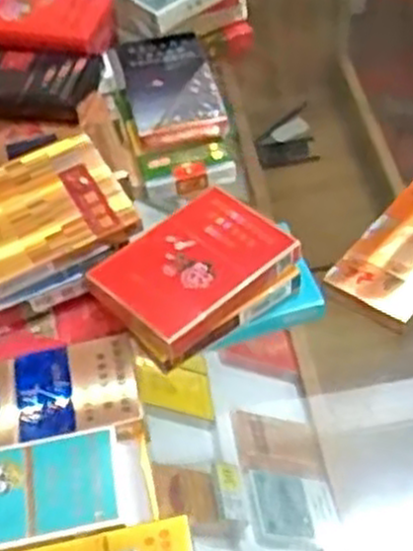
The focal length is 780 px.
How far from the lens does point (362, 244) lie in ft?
1.51

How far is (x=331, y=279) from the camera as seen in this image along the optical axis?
1.458ft

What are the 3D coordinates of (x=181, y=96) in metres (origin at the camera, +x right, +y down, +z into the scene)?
(-0.014, -0.111, 0.534)

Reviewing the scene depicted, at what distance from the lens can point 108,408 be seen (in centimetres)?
38.6

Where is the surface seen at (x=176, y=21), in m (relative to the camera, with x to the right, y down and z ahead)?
(-0.018, -0.167, 0.571)

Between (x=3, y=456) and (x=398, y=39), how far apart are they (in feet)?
4.04

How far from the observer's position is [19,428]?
0.38 meters

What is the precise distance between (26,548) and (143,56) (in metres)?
0.35

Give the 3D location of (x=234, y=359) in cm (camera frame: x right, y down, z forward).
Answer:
(2.9, 8.8, 80.2)

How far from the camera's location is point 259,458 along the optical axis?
0.72m

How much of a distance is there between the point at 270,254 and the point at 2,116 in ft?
0.70

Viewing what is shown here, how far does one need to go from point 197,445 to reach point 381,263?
0.34m

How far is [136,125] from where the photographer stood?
517mm

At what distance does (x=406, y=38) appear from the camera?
1.40 m

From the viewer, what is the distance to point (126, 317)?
408 millimetres

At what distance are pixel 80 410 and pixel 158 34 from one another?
11.72 inches

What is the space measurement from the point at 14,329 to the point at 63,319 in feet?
0.09

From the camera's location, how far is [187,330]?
38.5 centimetres
